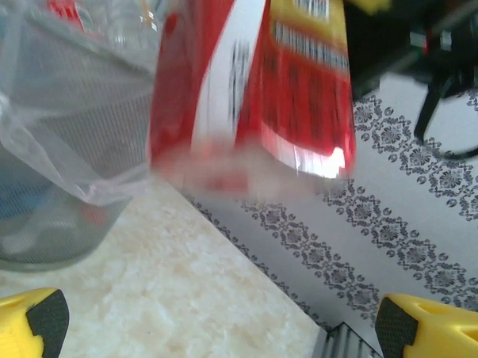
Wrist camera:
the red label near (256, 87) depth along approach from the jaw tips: 3 cm
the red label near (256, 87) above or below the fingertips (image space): above
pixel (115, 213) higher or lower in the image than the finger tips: higher
